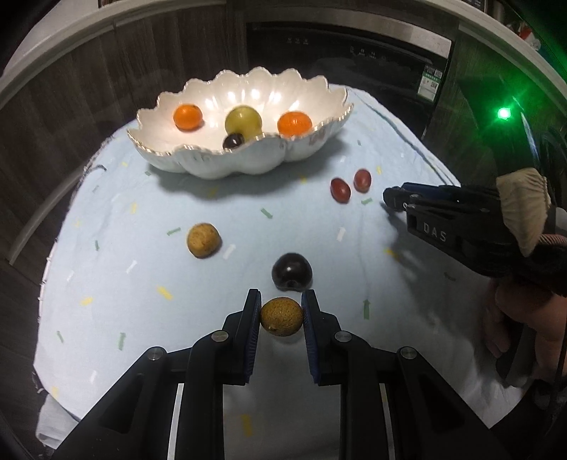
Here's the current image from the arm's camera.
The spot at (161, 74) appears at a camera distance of 0.395 metres.
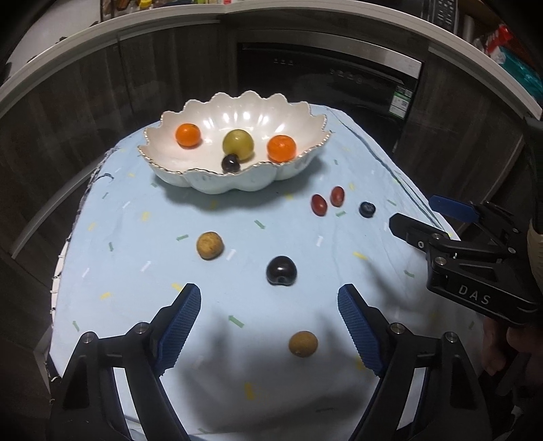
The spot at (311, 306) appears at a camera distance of 0.182 metres.
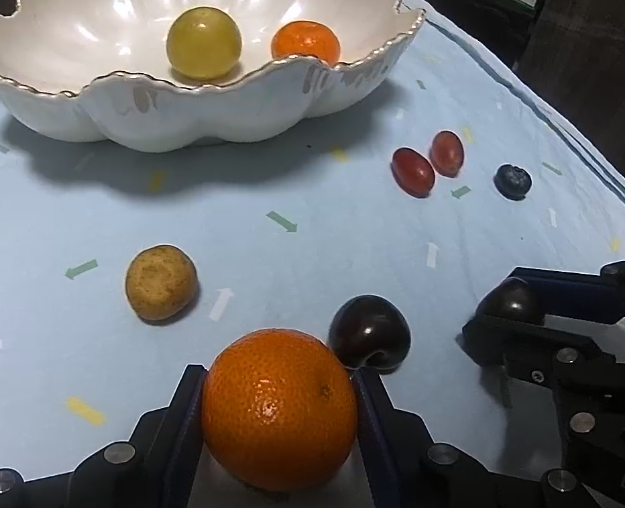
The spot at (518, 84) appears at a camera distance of 0.322 metres.
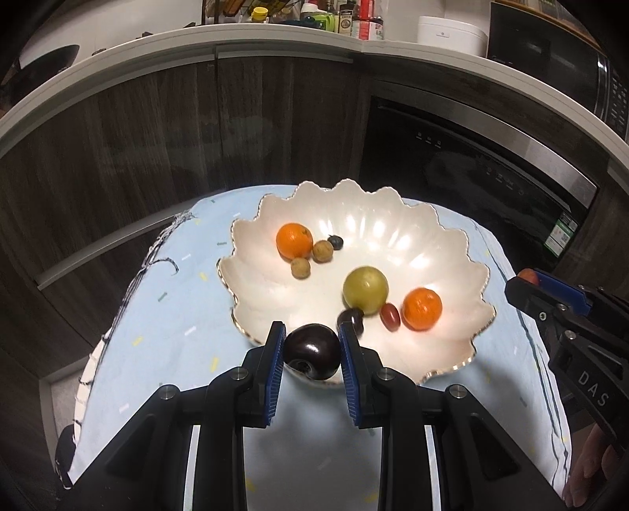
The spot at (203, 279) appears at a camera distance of 0.275 metres.
